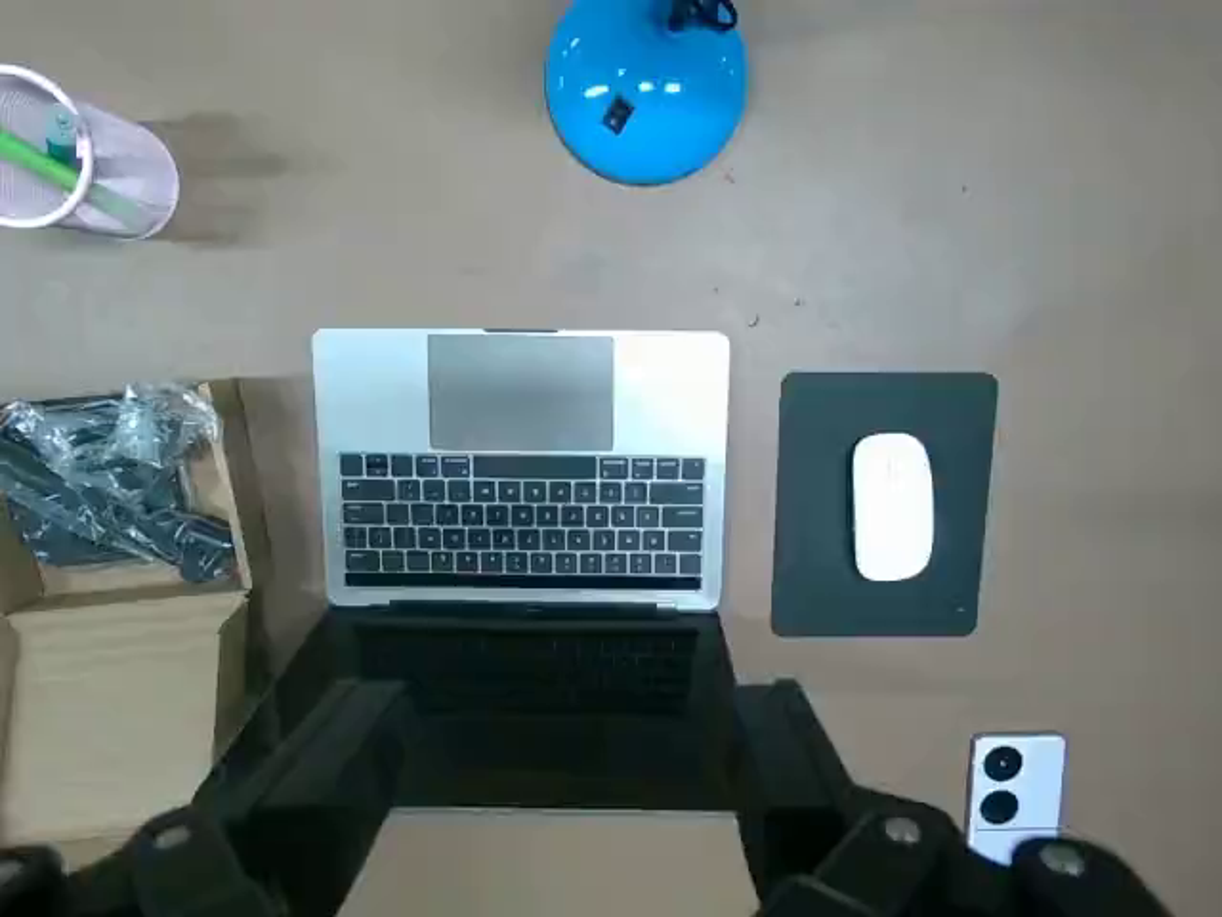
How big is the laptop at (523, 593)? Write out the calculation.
Real span ≈ 29.8 cm
Opposite edges: (523, 331), (523, 768)
Apparent span = 768 − 331 = 437 px
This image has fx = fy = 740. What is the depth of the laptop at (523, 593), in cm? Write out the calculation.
Depth = focal length × real span ÷ apparent span = 740 × 29.8 ÷ 437 = 50.5 cm
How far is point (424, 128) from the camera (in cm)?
51.9
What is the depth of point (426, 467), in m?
0.557
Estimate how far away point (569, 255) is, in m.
0.534
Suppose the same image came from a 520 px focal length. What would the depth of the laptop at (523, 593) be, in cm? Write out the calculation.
Depth = focal length × real span ÷ apparent span = 520 × 29.8 ÷ 437 = 35.5 cm
